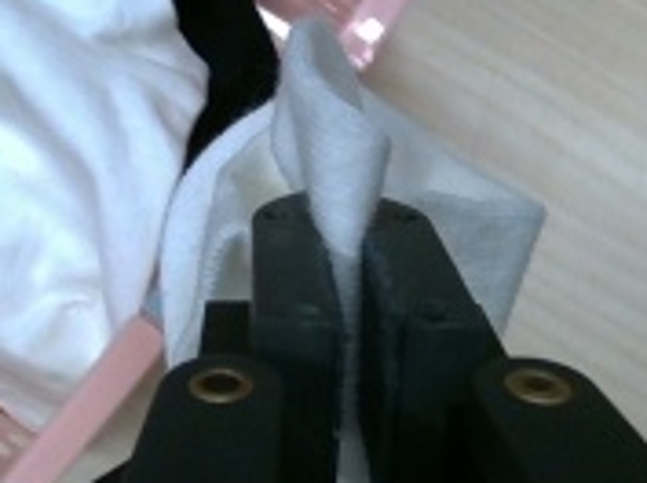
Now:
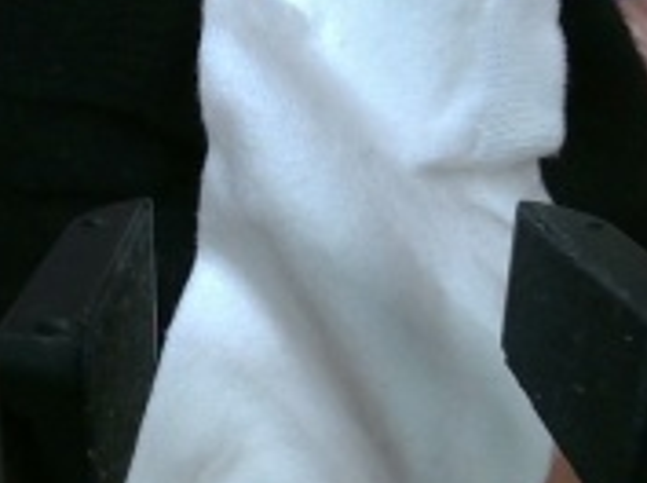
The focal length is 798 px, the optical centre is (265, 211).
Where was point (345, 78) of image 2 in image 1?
[46, 0]
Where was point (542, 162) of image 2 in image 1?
[178, 31]
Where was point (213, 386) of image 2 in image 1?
[13, 197]
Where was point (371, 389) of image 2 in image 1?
[76, 146]
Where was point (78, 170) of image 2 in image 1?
out of view
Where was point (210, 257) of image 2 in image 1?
out of view
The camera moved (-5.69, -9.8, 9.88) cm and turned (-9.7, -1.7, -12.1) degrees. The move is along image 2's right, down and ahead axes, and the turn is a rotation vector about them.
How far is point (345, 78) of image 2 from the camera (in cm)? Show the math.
In image 1: (46, 0)
Lens distortion: small
With the camera's turn undone = (46, 0) rotated by (9.7, 1.7, 12.1) degrees = (124, -192)
Parallax in y = -192 − 78 = -270 px
Pixels from centre = -192 − 211 = -403 px
Depth = (focal length × move down − pixels from centre × move ahead) / parallax = (798 × (-9.8) − (-403) × 9.88) / (-270) = (-7820.4 − (-3981.64)) / (-270) = -3838.76 / (-270) = 14.2 cm
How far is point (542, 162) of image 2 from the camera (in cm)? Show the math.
In image 1: (178, 31)
Lens distortion: small
With the camera's turn undone = (178, 31) rotated by (9.7, 1.7, 12.1) degrees = (254, -129)
Parallax in y = -129 − 162 = -291 px
Pixels from centre = -129 − 211 = -340 px
Depth = (focal length × move down − pixels from centre × move ahead) / parallax = (798 × (-9.8) − (-340) × 9.88) / (-291) = (-7820.4 − (-3359.2)) / (-291) = -4461.2 / (-291) = 15.3 cm
